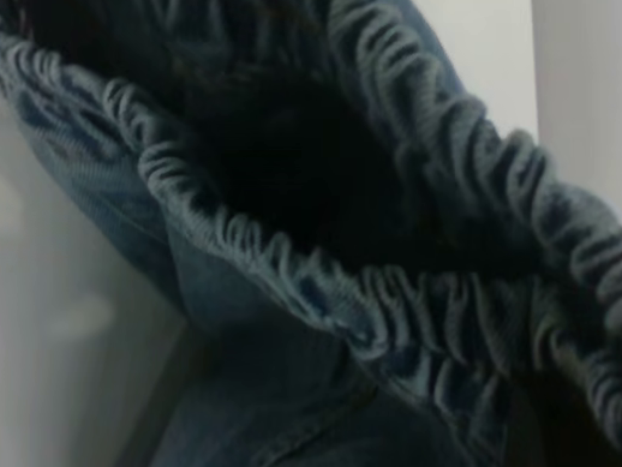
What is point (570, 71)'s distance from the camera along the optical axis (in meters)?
0.607

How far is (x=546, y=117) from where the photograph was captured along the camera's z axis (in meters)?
0.649

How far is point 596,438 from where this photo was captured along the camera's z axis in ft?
0.336

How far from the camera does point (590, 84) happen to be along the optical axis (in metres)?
0.610

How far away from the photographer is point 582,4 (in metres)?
0.562

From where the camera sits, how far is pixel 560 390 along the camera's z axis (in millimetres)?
115

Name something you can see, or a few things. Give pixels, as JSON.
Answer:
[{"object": "ruched waistband", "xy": [422, 303]}]

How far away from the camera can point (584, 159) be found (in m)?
0.670

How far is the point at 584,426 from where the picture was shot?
10.5 centimetres
